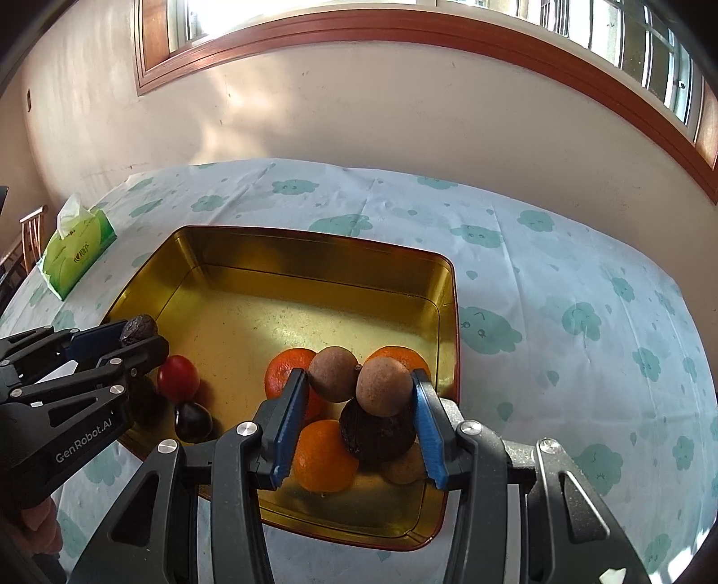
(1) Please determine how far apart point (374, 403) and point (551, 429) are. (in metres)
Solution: Best guess: 0.147 m.
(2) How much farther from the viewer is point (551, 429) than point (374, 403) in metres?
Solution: By about 0.044 m.
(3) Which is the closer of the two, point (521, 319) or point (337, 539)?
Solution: It looks like point (337, 539) is nearer.
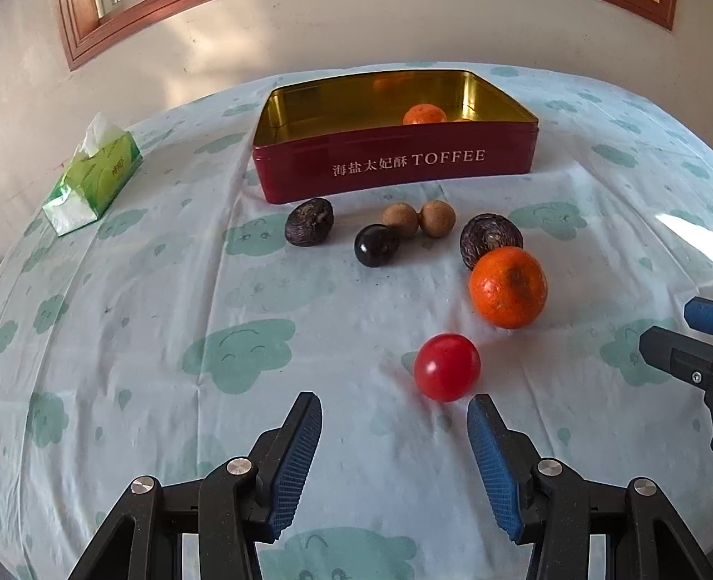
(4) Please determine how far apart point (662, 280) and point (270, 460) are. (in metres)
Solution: Best guess: 0.263 m.
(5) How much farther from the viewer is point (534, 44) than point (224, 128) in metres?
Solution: By about 0.148 m.
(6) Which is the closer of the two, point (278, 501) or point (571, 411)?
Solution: It looks like point (278, 501) is nearer.
